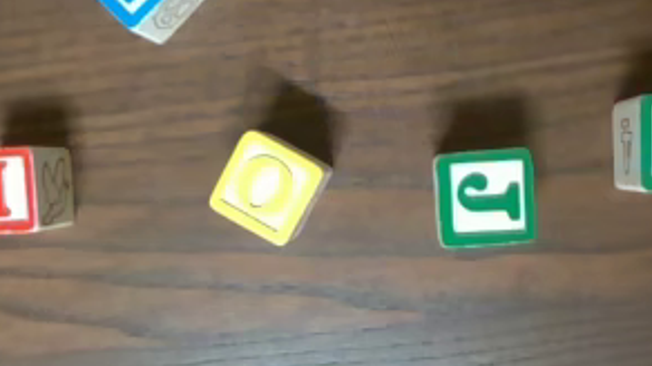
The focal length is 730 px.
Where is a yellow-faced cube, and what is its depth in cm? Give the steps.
Pixel: (273, 179)
Edges: (227, 165), (309, 210)
Span in pixels = sqrt((309 - 227)^2 + (210 - 165)^2) = 94 px
True span: about 3.1 cm
Distance from the camera = focal length * true span / span in pixels = 730 * 3.1 / 94 = 24.1 cm
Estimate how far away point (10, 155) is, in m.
0.250
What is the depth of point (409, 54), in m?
0.259
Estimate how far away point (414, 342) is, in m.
0.270
